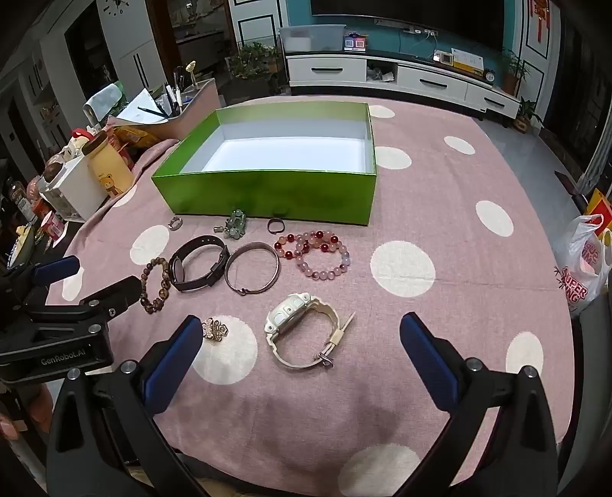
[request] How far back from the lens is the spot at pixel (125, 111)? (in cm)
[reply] 41.5 cm
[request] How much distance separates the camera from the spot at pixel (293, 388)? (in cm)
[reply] 17.6 cm
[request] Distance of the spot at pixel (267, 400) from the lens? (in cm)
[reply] 17.0 cm
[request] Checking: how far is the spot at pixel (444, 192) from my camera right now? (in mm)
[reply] 291 mm
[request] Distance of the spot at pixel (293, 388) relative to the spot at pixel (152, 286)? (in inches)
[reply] 8.0 in
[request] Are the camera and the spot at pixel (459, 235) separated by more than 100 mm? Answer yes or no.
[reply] yes
